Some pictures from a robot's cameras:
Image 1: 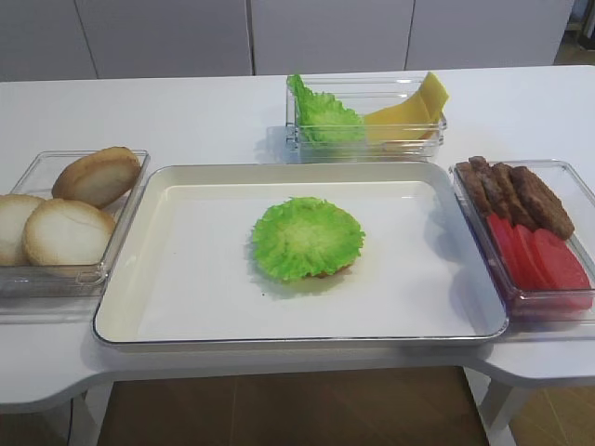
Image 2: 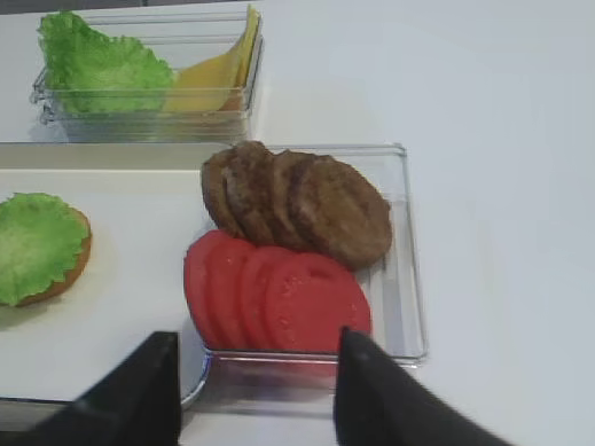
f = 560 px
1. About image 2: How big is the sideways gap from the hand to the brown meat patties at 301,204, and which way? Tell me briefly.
Just about 3.2 cm right.
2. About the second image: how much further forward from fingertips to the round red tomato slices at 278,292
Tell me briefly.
22.0 cm or so.
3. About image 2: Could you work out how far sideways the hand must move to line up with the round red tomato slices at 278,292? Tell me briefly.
Best guess: 1.4 cm right.
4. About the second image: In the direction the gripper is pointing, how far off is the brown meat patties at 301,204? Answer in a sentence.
It's 26.7 cm.
